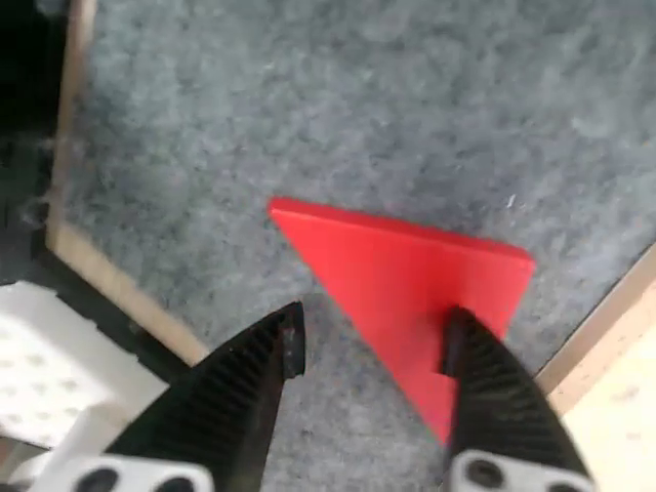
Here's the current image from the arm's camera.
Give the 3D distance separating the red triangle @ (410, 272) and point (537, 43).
roughly 6.1 cm

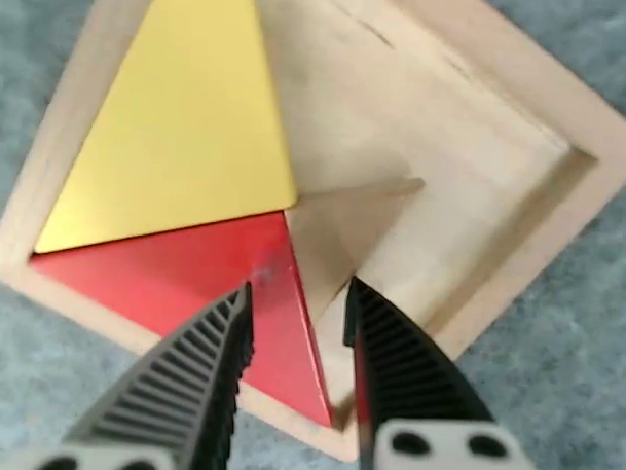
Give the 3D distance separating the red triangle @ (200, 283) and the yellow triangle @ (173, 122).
roughly 4.2 cm

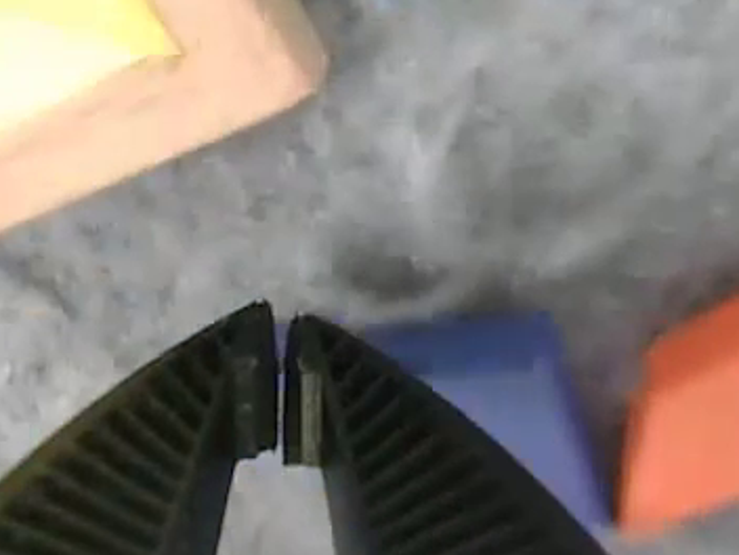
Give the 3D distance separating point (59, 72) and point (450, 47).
roughly 4.5 cm

